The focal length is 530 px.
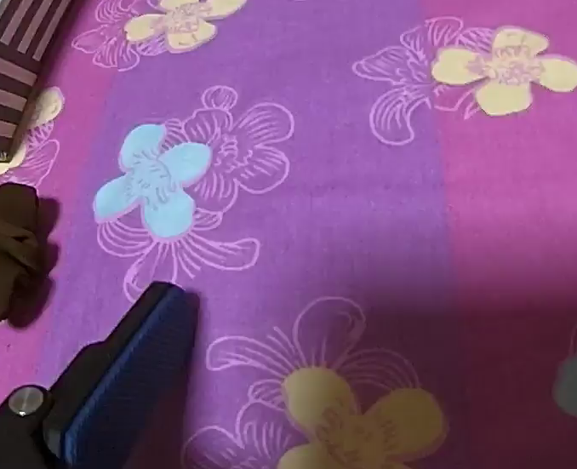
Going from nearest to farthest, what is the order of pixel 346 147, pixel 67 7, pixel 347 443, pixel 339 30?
pixel 347 443 → pixel 346 147 → pixel 339 30 → pixel 67 7

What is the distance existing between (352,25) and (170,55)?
0.063 meters

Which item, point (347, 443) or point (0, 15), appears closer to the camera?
point (347, 443)

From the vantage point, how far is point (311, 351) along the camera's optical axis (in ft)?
0.379

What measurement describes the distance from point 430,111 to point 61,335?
0.119m

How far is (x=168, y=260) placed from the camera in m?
0.133

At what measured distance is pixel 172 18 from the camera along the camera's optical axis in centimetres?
17.8

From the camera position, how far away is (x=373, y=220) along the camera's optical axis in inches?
5.00

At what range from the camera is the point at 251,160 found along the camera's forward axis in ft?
0.465

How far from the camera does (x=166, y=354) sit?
0.352 ft

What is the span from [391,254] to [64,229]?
0.305 ft

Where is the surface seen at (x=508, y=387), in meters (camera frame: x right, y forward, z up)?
(0.045, 0.102, -0.035)

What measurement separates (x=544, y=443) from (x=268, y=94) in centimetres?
11.9

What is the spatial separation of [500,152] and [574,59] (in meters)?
0.047

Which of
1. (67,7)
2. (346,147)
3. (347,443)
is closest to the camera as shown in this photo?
(347,443)

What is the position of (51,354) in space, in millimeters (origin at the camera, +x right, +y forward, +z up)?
(-64, 127, -34)

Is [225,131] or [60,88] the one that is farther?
[60,88]

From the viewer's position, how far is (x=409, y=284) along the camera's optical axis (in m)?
0.118

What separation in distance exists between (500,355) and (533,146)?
5.8 centimetres

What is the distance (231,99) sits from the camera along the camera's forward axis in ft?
0.504

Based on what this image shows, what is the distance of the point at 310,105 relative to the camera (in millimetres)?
147

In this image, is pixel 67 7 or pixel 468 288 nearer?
pixel 468 288

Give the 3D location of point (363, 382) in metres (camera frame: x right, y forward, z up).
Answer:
(0.015, 0.110, -0.033)
